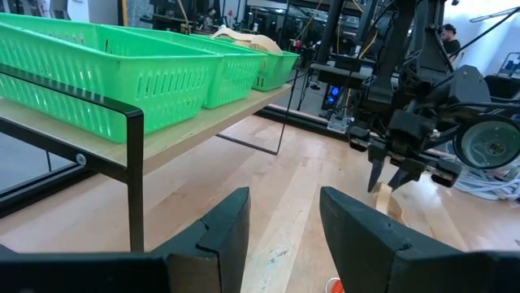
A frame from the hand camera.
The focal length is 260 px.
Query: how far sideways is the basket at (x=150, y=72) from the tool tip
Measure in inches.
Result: I'd say 3.0 in left.
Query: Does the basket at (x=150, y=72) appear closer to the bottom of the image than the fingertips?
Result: No.
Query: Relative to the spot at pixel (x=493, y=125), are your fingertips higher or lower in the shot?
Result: In the shot, the fingertips appear lower than the spot at pixel (x=493, y=125).
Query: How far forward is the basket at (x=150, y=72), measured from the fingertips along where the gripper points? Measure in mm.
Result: 66 mm ahead.
